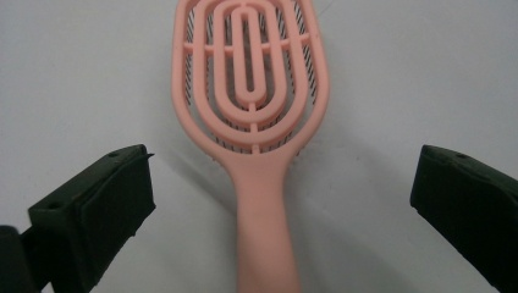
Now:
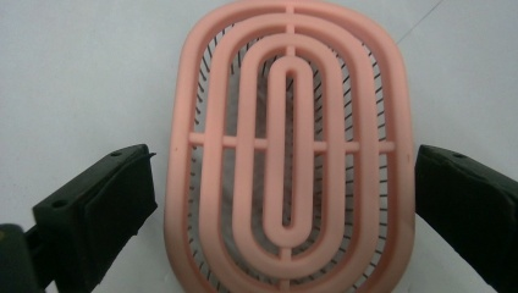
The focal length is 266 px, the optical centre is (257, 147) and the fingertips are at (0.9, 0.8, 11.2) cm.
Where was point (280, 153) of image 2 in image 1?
[241, 52]
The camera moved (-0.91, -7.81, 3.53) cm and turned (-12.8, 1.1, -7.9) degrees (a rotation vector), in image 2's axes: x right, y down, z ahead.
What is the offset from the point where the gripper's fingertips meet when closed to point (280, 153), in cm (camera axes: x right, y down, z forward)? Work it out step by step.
Same point in image 1: (241, 52)
Lens distortion: small
With the camera's turn undone = (241, 52) rotated by (12.8, -1.1, 7.9) degrees = (253, -24)
Disparity in y = -24 - 153 = -177 px
Pixels from centre = -24 - 147 = -171 px
Depth = (focal length * move down - pixels from centre * move ahead) / disparity = (266 * (-7.81) - (-171) * 3.53) / (-177) = (-2077.46 - (-603.63)) / (-177) = -1473.83 / (-177) = 8.3 cm
Right of the camera = (x - centre x) * depth / focal length = (280 - 257) * 8.3 / 266 = 0.7 cm
Down from the camera = (y - centre y) * depth / focal length = (153 - 147) * 8.3 / 266 = 0.2 cm
Offset = (right, down, depth) - fingertips = (0.7, 0.2, 8.3) - (0.9, 0.8, 11.2) = (-0.2, -0.6, -2.9) cm
Is that point where the fingertips would close? maybe
